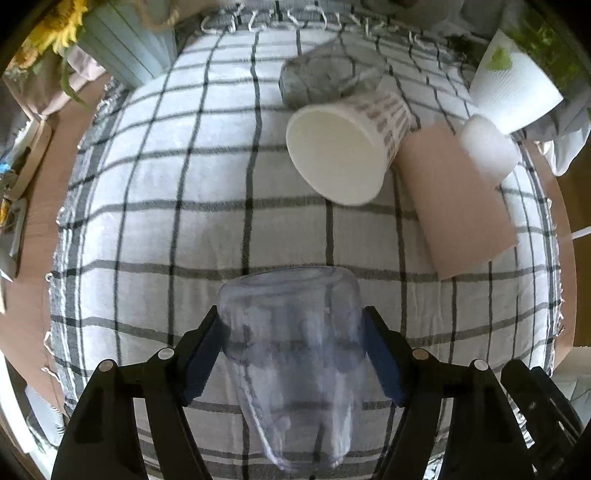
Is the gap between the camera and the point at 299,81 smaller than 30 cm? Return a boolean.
true
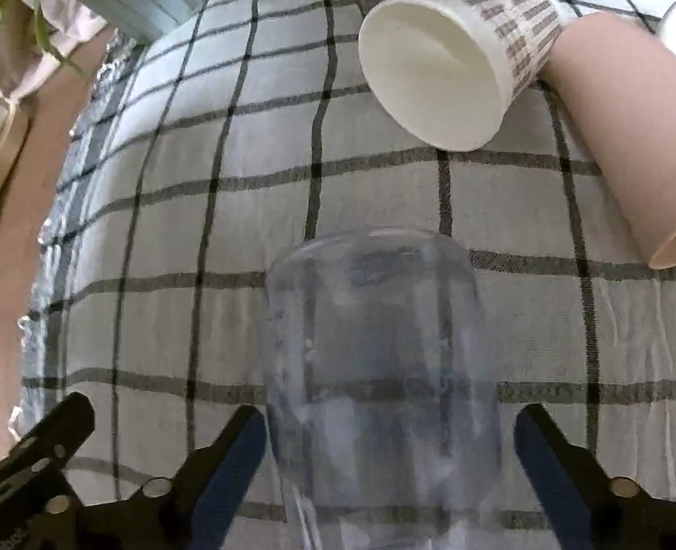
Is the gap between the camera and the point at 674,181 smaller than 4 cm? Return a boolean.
false
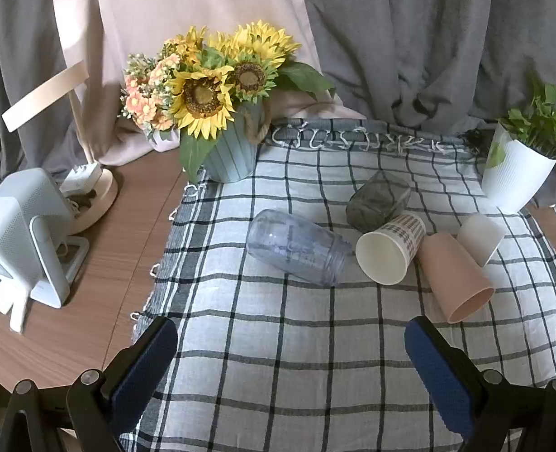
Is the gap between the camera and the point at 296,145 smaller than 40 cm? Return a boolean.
false
